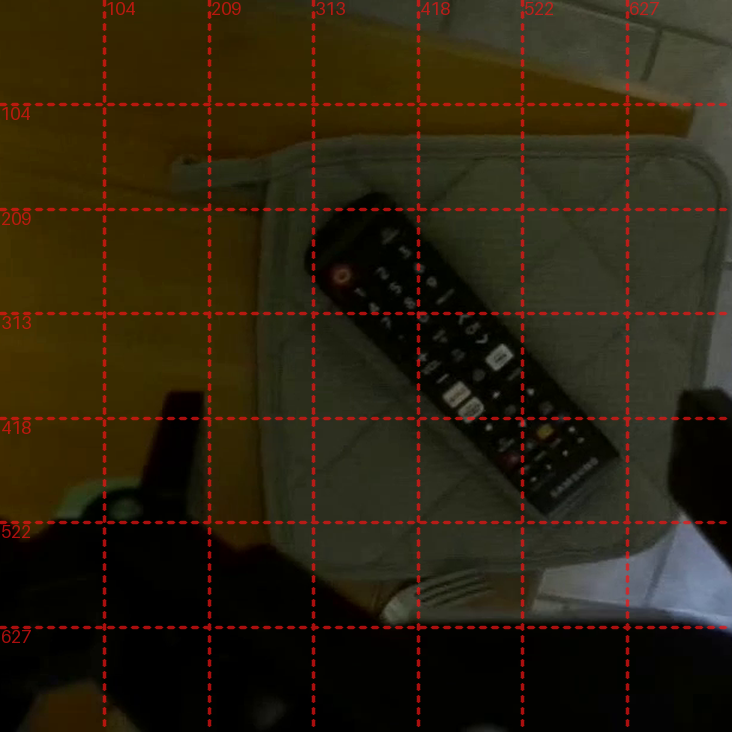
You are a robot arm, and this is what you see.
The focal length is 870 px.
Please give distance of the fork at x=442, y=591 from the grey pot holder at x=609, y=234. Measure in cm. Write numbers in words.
Nineteen centimetres
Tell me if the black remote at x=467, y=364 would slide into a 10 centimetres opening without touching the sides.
Yes
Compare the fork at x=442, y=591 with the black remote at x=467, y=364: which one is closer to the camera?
The black remote
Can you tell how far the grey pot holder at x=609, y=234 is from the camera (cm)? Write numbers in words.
Thirty-nine centimetres
